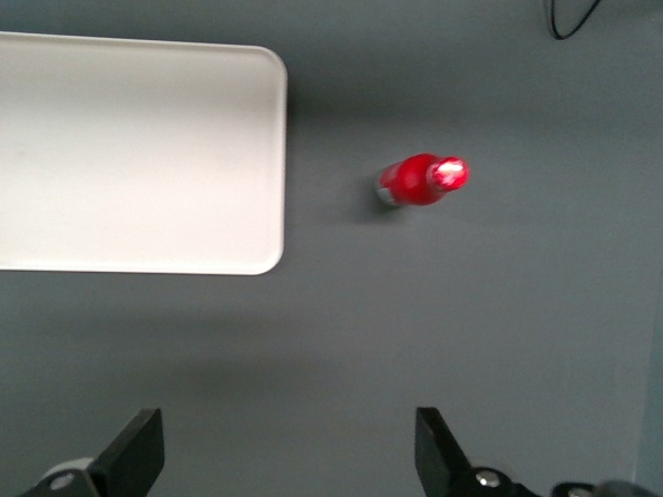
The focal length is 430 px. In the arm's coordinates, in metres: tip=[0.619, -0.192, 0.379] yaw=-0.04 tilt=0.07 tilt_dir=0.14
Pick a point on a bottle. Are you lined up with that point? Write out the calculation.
Bottle: at (421, 178)
Where the gripper would land: (283, 276)
Offset right in the picture ≈ 0.127 m
Offset up in the picture ≈ 0.104 m
Picture right, in the arm's axes = (cos(yaw), sin(yaw)) = (cos(-0.04), sin(-0.04)) = (0.999, -0.040)
Picture up, in the arm's axes = (-sin(yaw), cos(yaw)) = (0.040, 0.999)
Move = offset right × picture right + offset up × picture up = 0.127 × (0.999, -0.040) + 0.104 × (0.040, 0.999) = (0.131, 0.099) m
Target = tip + move = (0.619, -0.192) + (0.131, 0.099) = (0.750, -0.093) m
Distance to move = √(0.131² + 0.099²) = 0.164 m
Lined up (within 0.02 m)? 0.164 ≥ 0.02, so no
